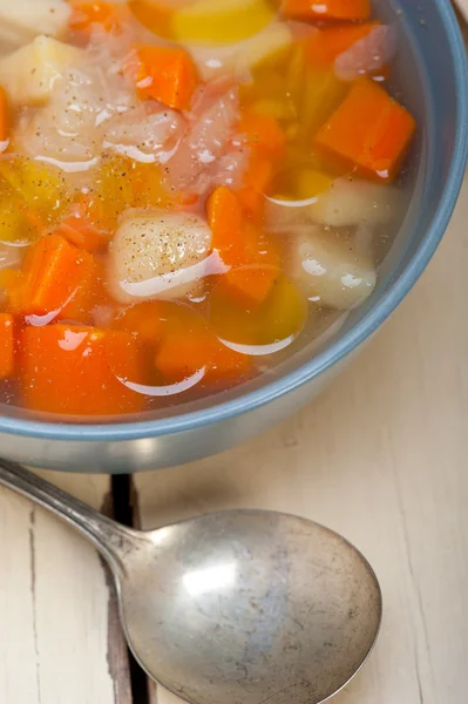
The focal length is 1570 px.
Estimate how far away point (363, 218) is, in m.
0.269
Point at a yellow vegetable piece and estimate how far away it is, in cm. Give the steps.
Pixel: (259, 318)
Endpoints: (209, 320), (307, 313)
Apparent span = sqrt((307 - 209)**2 + (320 - 313)**2) = 98 px
Real span ~ 1.6 cm
Distance = focal length * real span / apparent span = 1570 * 1.6 / 98 = 25.6 cm
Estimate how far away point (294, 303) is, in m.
0.263
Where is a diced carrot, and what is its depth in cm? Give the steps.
Pixel: (181, 342)
Endpoints: (126, 310), (239, 374)
Apparent span = sqrt((239 - 126)**2 + (374 - 310)**2) = 130 px
Real span ~ 2.2 cm
Distance = focal length * real span / apparent span = 1570 * 2.2 / 130 = 26.6 cm
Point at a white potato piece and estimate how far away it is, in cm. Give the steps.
Pixel: (158, 256)
Endpoints: (109, 281), (210, 230)
Apparent span = sqrt((210 - 109)**2 + (281 - 230)**2) = 113 px
Real span ~ 1.9 cm
Distance = focal length * real span / apparent span = 1570 * 1.9 / 113 = 26.4 cm
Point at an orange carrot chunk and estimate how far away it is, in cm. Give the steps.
Pixel: (80, 370)
Endpoints: (20, 361), (143, 379)
Apparent span = sqrt((143 - 20)**2 + (379 - 361)**2) = 124 px
Real span ~ 2.0 cm
Distance = focal length * real span / apparent span = 1570 * 2.0 / 124 = 25.3 cm
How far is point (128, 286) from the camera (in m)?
0.263
